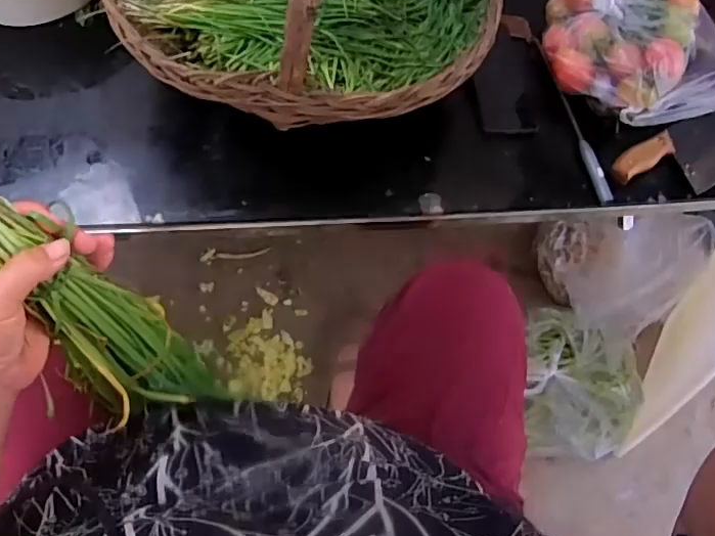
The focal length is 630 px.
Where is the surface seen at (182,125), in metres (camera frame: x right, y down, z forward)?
(-0.200, -0.166, 0.698)

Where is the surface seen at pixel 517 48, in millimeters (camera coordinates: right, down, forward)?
(234, -283, 808)

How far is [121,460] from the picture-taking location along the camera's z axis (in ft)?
1.296

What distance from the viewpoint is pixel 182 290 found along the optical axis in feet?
3.518

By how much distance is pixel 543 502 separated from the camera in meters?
1.037

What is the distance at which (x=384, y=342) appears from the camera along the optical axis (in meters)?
0.663

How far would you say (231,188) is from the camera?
26.78 inches

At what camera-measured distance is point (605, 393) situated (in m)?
1.022

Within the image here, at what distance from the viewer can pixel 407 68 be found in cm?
70.2

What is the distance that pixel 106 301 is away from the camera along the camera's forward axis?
374 mm

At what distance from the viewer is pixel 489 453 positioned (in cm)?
56.4
